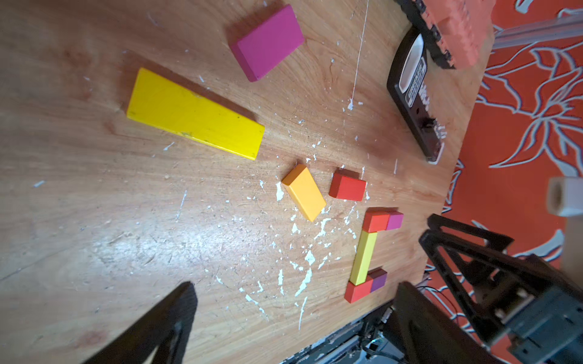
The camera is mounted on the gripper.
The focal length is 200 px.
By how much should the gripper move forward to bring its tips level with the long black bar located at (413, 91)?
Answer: Approximately 28.4 cm.
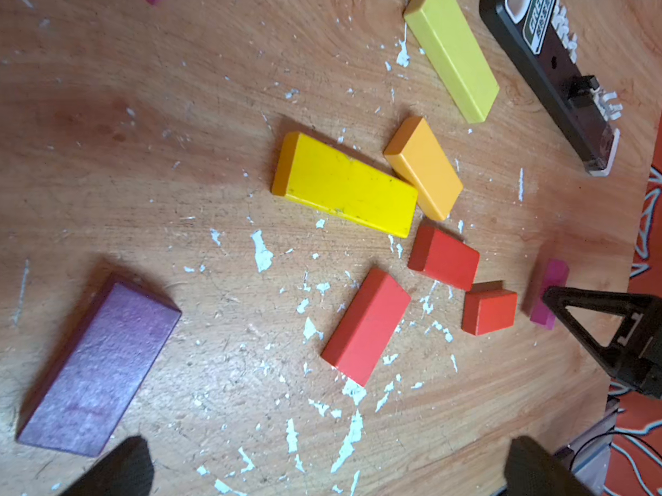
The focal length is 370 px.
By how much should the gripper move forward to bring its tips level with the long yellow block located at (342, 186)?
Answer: Approximately 11.9 cm.
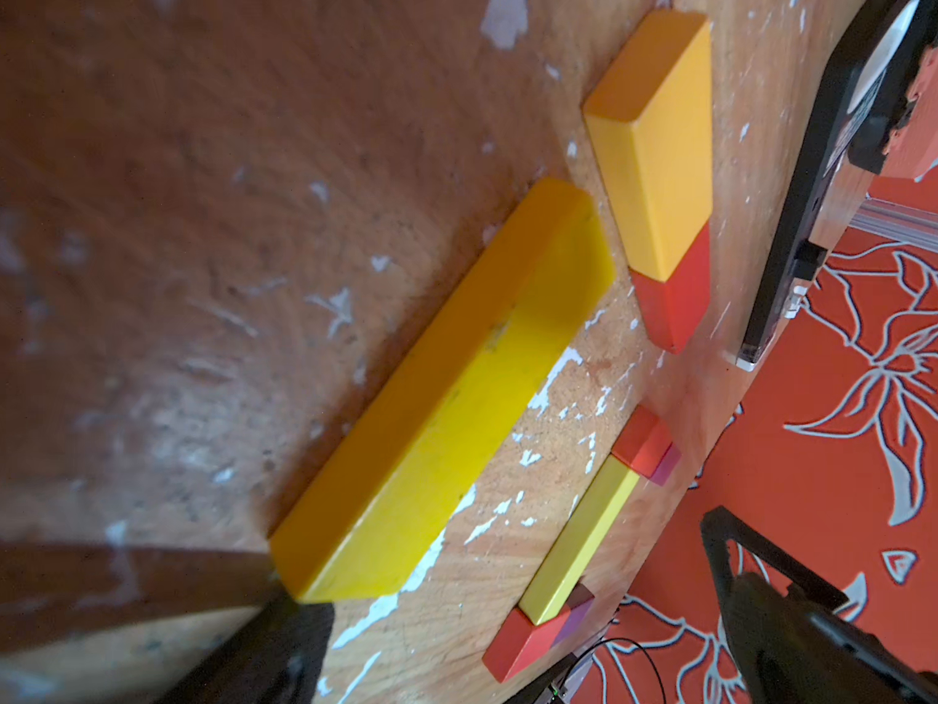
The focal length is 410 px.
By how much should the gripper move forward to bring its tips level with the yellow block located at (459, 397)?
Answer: Approximately 0.8 cm.
